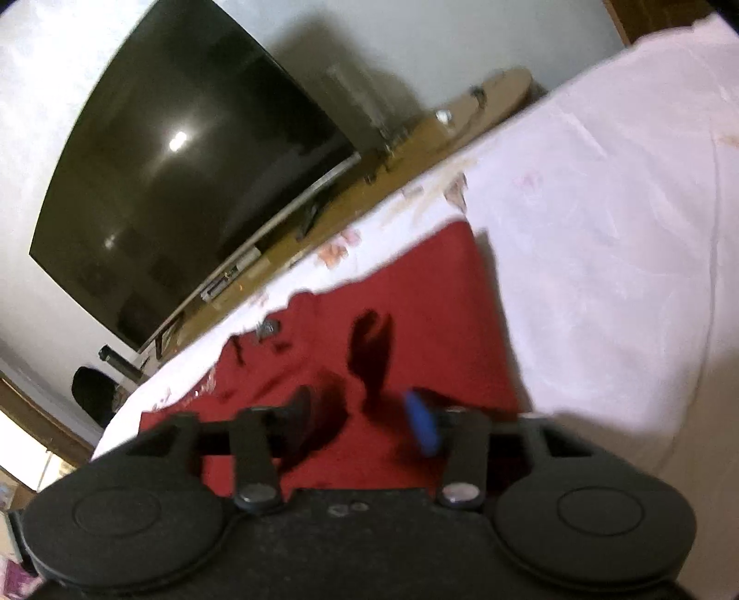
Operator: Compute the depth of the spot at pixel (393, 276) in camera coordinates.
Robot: 8 in or so.
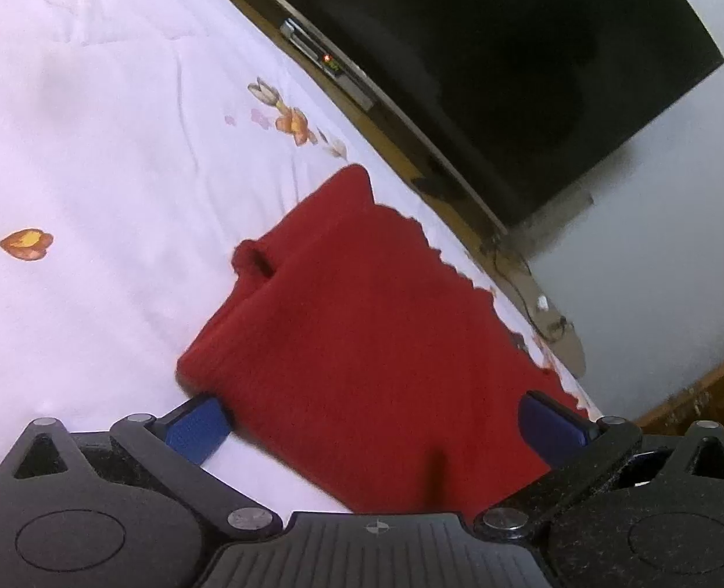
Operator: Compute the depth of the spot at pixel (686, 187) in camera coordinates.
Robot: 39 in or so.
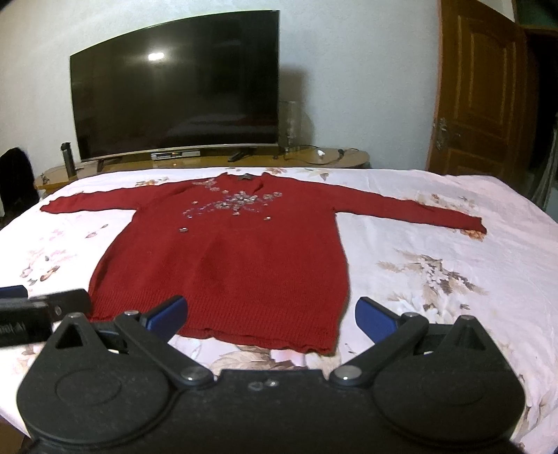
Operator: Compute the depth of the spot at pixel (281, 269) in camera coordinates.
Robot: 15 in or so.
